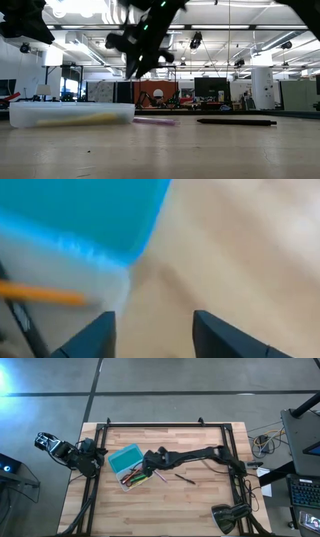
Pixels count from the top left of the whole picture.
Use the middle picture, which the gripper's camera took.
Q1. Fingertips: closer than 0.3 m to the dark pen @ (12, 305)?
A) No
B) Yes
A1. B

